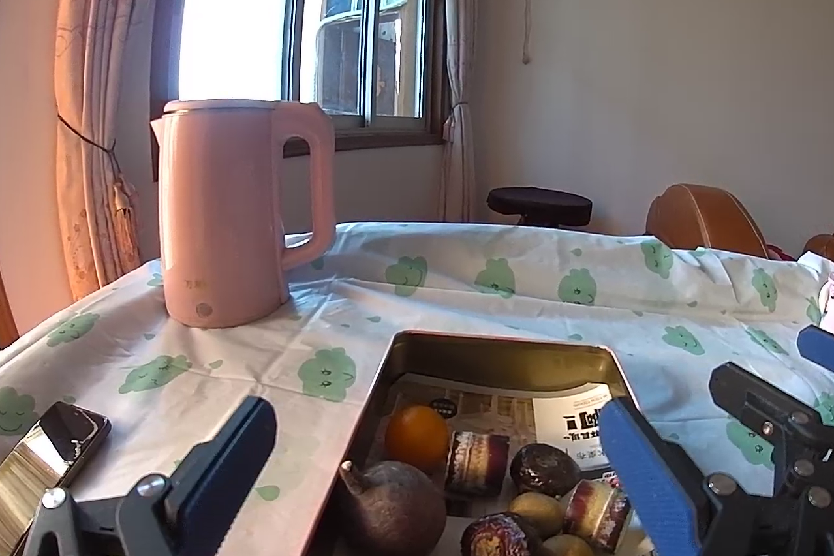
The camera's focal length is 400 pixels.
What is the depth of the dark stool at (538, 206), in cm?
217.9
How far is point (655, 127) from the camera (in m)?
2.050
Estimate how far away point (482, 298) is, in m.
0.404
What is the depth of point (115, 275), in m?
0.686
